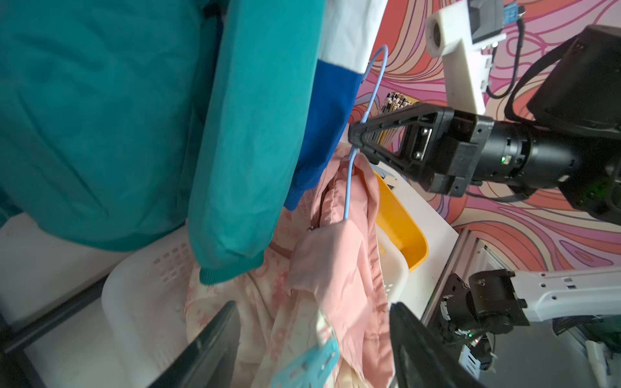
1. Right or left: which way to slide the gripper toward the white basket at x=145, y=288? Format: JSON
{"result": "left"}
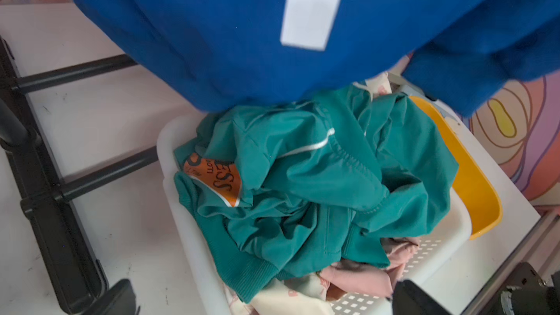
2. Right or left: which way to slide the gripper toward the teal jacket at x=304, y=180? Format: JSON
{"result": "right"}
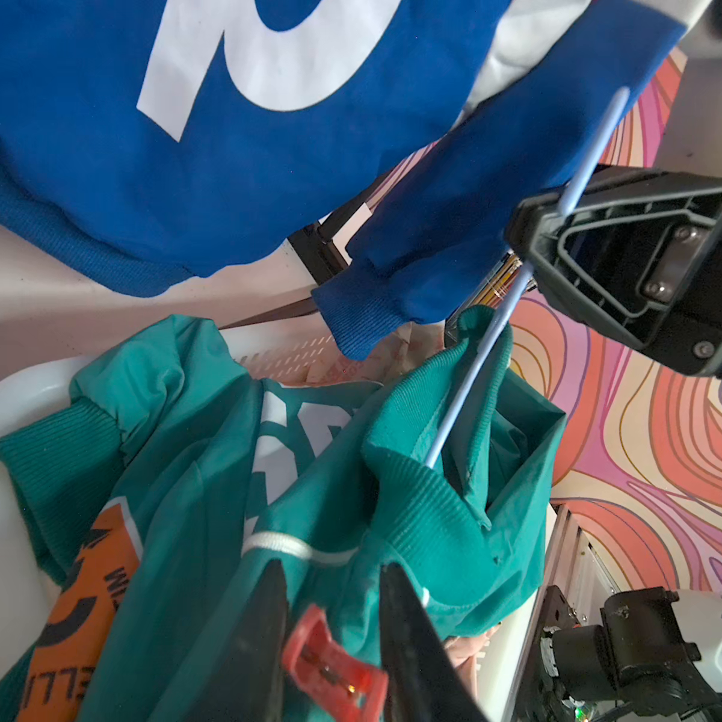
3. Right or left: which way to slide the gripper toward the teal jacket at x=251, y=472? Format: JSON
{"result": "left"}
